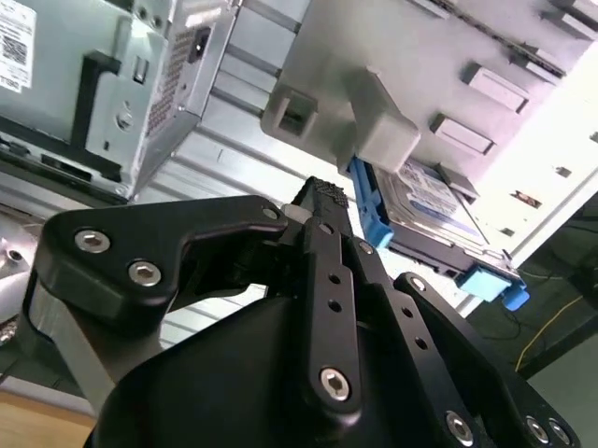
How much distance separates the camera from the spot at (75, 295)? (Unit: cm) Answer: About 6.7 cm
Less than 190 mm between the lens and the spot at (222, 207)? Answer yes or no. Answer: Yes
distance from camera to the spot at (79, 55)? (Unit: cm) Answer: About 17.4 cm
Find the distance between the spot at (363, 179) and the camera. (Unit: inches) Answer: About 10.9 in
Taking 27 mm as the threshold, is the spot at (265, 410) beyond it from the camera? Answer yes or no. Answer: Yes
